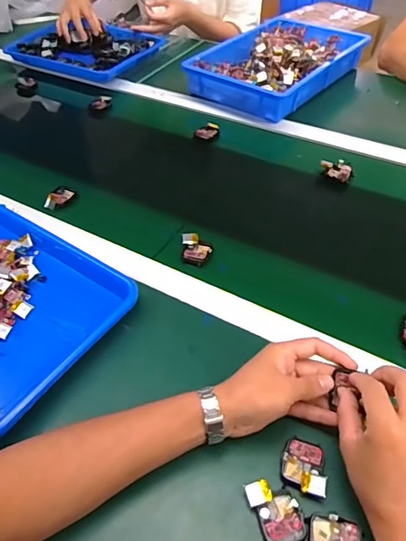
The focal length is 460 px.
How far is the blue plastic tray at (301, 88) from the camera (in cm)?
98.4
